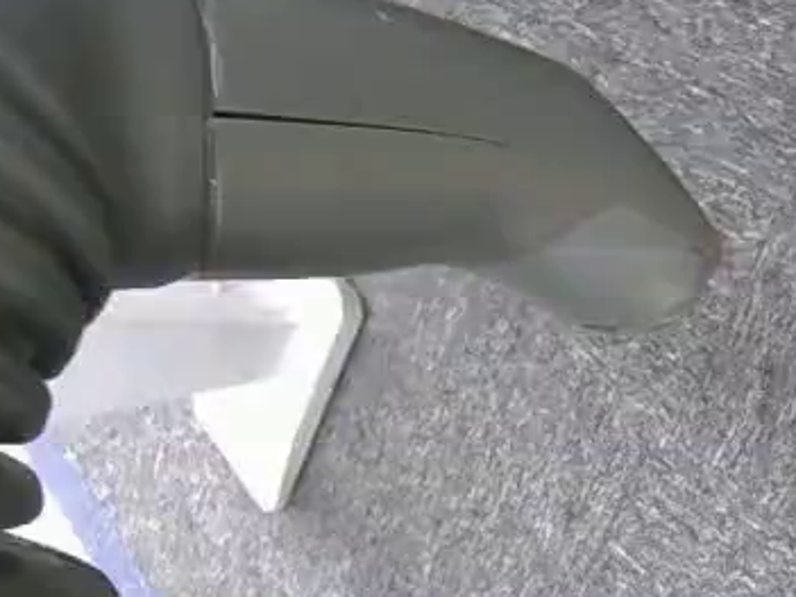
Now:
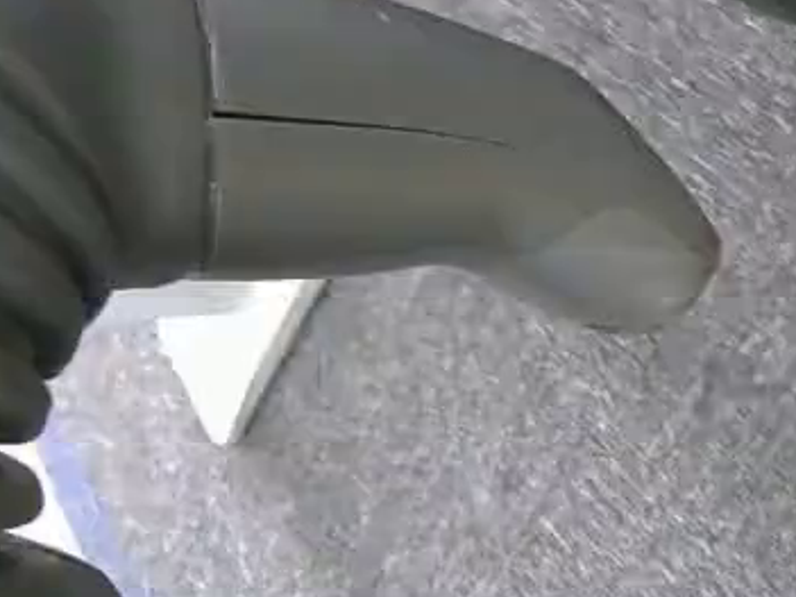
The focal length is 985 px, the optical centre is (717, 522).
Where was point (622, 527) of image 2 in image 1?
[696, 542]
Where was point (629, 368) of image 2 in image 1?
[682, 382]
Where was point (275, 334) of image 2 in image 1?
[312, 394]
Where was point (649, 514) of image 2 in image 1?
[723, 525]
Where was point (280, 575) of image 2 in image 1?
out of view
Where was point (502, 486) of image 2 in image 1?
[566, 517]
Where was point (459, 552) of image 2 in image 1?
[528, 588]
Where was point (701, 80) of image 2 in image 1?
[721, 84]
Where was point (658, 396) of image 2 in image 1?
[717, 405]
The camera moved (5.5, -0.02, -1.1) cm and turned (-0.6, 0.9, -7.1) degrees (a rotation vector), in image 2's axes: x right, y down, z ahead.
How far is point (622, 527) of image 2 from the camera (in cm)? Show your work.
Match in image 1: (696, 542)
Lens distortion: small
Corrected for the turn = (696, 542) rotated by (0.6, -0.9, 7.1) degrees = (679, 528)
Disparity in x = 679 - 622 = 57 px
Pixels from centre = 679 - 717 = -38 px
Depth = (focal length × move right - pixels from centre × move ahead) / disparity = (985 × 5.5 - (-38) × (-1.1)) / 57 = (5417.5 - 41.8) / 57 = 5375.7 / 57 = 94.3 cm
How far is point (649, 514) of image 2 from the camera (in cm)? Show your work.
Match in image 1: (723, 525)
Lens distortion: small
Corrected for the turn = (723, 525) rotated by (0.6, -0.9, 7.1) degrees = (708, 514)
Disparity in x = 708 - 649 = 59 px
Pixels from centre = 708 - 717 = -9 px
Depth = (focal length × move right - pixels from centre × move ahead) / disparity = (985 × 5.5 - (-9) × (-1.1)) / 59 = (5417.5 - 9.9) / 59 = 5407.6 / 59 = 91.7 cm
